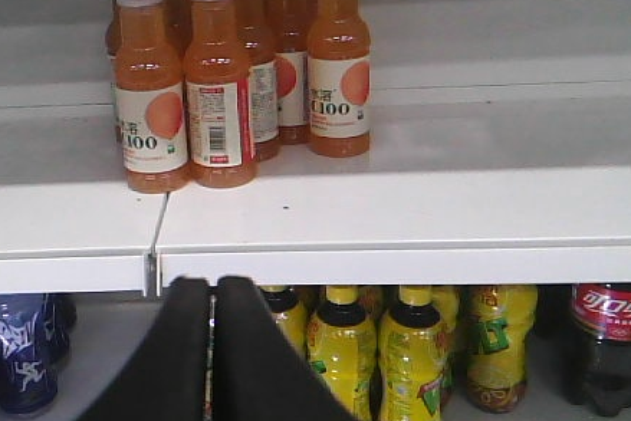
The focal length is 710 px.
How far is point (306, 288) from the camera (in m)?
0.728
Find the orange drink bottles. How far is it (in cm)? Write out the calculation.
Position in the image: (216, 72)
Edges: (184, 82), (249, 77)
Apparent span = sqrt((249 - 184)**2 + (82 - 77)**2) = 65 px
Physical span ~ 5.9 cm
Distance = focal length * physical span / apparent span = 710 * 5.9 / 65 = 64.4 cm
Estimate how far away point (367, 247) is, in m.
0.564
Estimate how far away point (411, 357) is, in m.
0.672
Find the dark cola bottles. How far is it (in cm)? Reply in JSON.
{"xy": [611, 331], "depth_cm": 72.4}
